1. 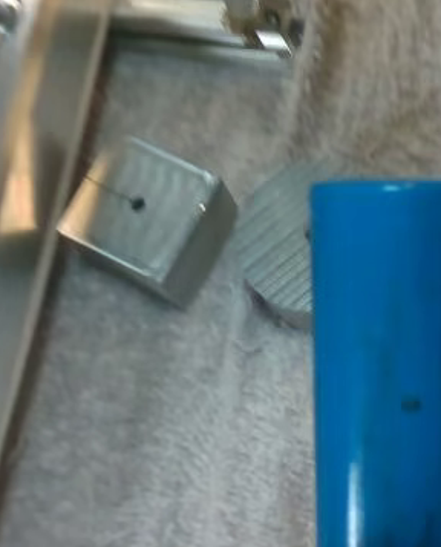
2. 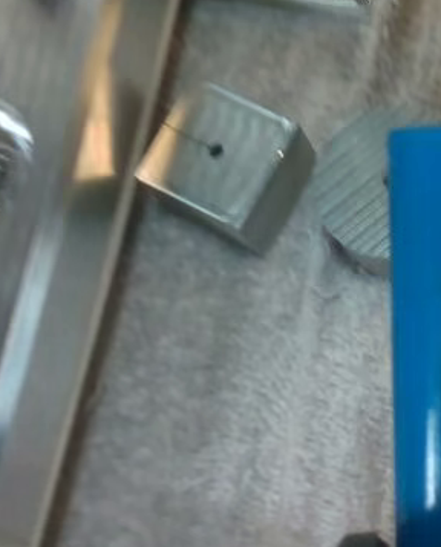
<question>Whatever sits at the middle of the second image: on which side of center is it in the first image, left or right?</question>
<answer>left</answer>
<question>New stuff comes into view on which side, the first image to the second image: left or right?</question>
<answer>left</answer>
